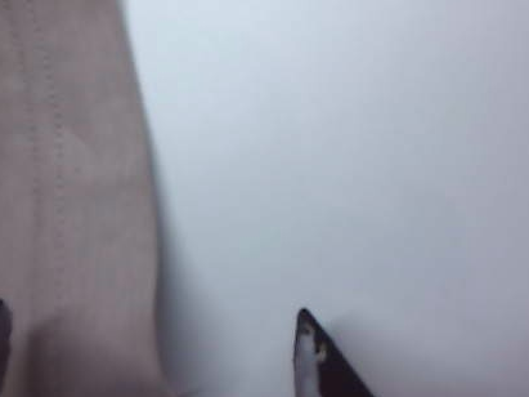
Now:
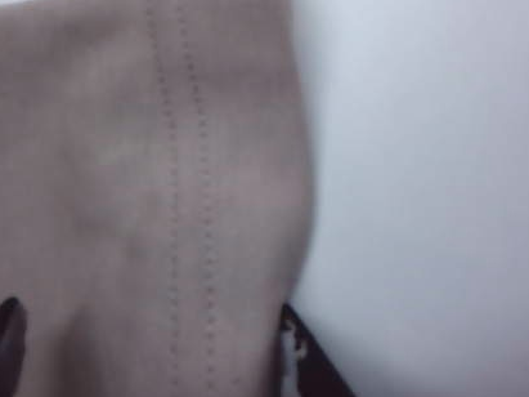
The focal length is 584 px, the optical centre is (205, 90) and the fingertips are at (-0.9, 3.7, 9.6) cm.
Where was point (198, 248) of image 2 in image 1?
[53, 129]
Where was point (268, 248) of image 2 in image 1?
[111, 122]
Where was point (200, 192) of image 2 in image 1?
[41, 66]
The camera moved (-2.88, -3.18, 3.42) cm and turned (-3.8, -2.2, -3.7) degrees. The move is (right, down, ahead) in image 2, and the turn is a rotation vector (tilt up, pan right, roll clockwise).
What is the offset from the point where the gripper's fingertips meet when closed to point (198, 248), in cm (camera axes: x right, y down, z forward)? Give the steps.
In image 1: (53, 129)
Lens distortion: small
Corrected for the turn = (53, 129) rotated by (3.8, 2.2, 3.7) degrees = (76, 81)
Shift in y = 81 − 248 = -167 px
Pixels from centre = 81 − 90 = -9 px
Depth = (focal length × move down − pixels from centre × move ahead) ÷ shift = (584 × (-3.18) − (-9) × 3.42) ÷ (-167) = (-1857.12 − (-30.78)) ÷ (-167) = -1826.34 ÷ (-167) = 10.9 cm
Right of the camera = (x − centre x) × depth ÷ focal length = (198 − 205) × 10.9 ÷ 584 = -0.1 cm
Down from the camera = (y − centre y) × depth ÷ focal length = (248 − 90) × 10.9 ÷ 584 = 2.9 cm
From the fingertips = (right, down, depth) − fingertips = (-0.1, 2.9, 10.9) − (-0.9, 3.7, 9.6) = (0.8, -0.8, 1.3) cm
Between the fingers? no
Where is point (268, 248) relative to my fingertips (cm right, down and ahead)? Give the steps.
In image 1: (111, 122)
Lens distortion: small
Corrected for the turn = (111, 122) rotated by (3.8, 2.2, 3.7) degrees = (133, 78)
Shift in y = 78 − 248 = -170 px
Pixels from centre = 78 − 90 = -12 px
Depth = (focal length × move down − pixels from centre × move ahead) ÷ shift = (584 × (-3.18) − (-12) × 3.42) ÷ (-170) = (-1857.12 − (-41.04)) ÷ (-170) = -1816.08 ÷ (-170) = 10.7 cm
Right of the camera = (x − centre x) × depth ÷ focal length = (268 − 205) × 10.7 ÷ 584 = 1.2 cm
Down from the camera = (y − centre y) × depth ÷ focal length = (248 − 90) × 10.7 ÷ 584 = 2.9 cm
From the fingertips = (right, down, depth) − fingertips = (1.2, 2.9, 10.7) − (-0.9, 3.7, 9.6) = (2.1, -0.8, 1.1) cm
Between the fingers? maybe
